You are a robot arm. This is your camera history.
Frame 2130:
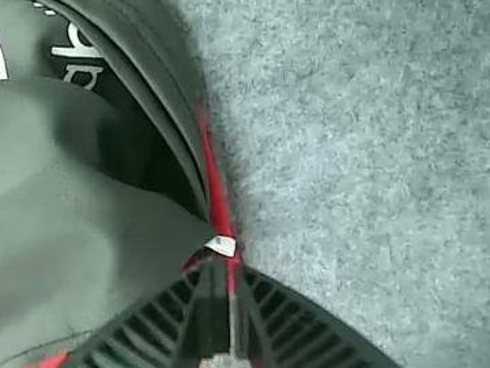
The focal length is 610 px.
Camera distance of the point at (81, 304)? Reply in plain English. Close to 17.7 centimetres.
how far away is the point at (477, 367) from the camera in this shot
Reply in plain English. The camera is 24.3 centimetres from the point at (477, 367).
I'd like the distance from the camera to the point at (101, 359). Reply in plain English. The camera is 9.9 centimetres from the point at (101, 359).
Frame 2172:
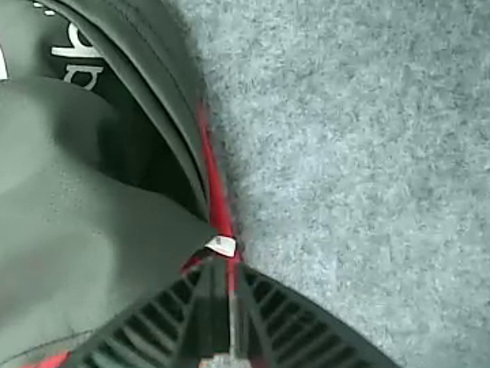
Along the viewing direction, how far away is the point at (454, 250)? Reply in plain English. Depth: 23.6 centimetres.
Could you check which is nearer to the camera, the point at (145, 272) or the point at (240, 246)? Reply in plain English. Should be the point at (145, 272).
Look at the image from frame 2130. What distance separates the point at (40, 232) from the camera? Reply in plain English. Close to 17.3 centimetres.
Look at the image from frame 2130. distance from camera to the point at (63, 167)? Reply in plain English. That's 17.3 centimetres.
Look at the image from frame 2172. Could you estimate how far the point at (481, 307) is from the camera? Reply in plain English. The camera is 23.9 centimetres from the point at (481, 307).
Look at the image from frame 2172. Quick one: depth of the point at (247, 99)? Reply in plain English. Looks like 23.7 centimetres.
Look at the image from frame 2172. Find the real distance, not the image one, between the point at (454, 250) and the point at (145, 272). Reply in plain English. My estimate is 12.2 centimetres.
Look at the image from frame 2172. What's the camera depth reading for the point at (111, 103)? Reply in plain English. That's 21.0 centimetres.
